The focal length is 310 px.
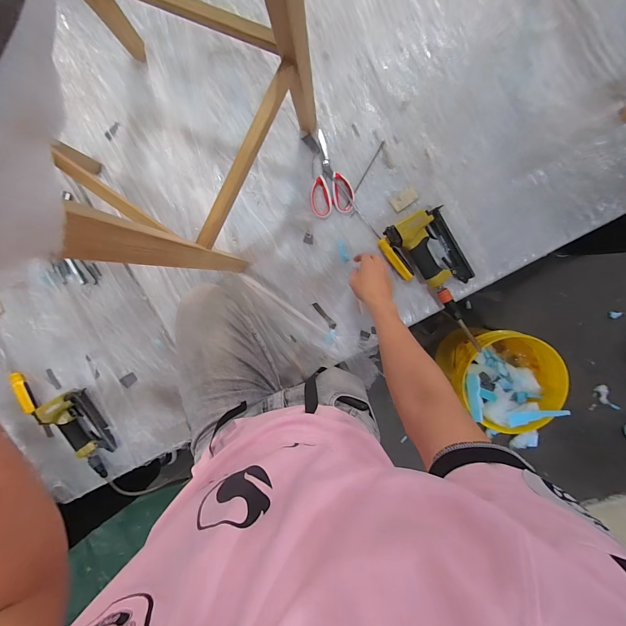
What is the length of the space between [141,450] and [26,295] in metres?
0.493

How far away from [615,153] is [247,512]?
3.205 feet

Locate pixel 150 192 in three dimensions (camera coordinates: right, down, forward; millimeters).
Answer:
(-388, -289, 747)

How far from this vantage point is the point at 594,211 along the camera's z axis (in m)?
0.694

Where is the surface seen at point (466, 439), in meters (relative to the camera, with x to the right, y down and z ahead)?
(0.168, 0.138, 0.341)

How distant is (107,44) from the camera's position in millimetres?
740

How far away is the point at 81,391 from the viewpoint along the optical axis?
0.804 meters

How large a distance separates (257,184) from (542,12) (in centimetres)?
71.3

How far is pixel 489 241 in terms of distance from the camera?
71.9cm

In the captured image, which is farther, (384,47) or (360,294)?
(384,47)

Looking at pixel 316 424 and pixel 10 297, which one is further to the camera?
pixel 10 297

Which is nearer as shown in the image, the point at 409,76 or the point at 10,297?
the point at 409,76

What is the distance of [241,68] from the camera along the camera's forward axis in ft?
2.358

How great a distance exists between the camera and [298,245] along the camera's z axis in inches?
29.40

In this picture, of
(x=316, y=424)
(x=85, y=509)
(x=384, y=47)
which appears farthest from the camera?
(x=85, y=509)

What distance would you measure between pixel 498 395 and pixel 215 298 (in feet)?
3.131

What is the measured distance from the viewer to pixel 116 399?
808 mm

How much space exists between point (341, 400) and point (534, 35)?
0.869 m

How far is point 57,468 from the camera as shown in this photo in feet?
2.841

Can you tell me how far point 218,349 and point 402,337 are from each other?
1.106 ft

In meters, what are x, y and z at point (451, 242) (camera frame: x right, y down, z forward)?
(0.314, -0.159, 0.708)

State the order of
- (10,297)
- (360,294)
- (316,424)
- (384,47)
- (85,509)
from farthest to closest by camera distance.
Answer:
1. (85,509)
2. (10,297)
3. (384,47)
4. (360,294)
5. (316,424)

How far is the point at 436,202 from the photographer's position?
2.369 feet
